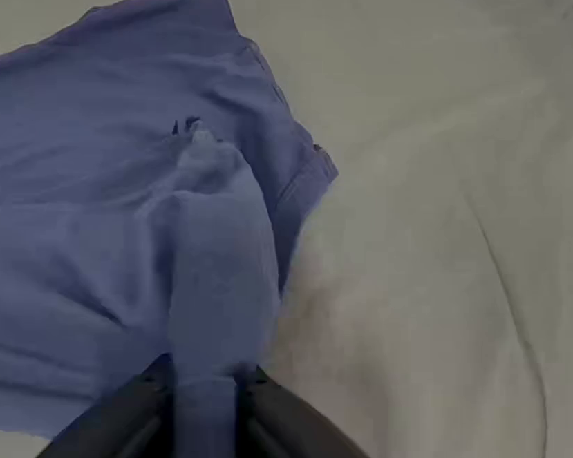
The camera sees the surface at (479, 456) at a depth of 151 mm.
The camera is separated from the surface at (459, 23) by 382 mm.
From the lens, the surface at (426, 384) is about 171 mm away.
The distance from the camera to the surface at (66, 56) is 248 mm.
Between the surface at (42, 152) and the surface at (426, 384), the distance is 245 mm.
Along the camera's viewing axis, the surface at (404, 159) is 253 mm out.
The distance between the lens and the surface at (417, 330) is 187 mm.
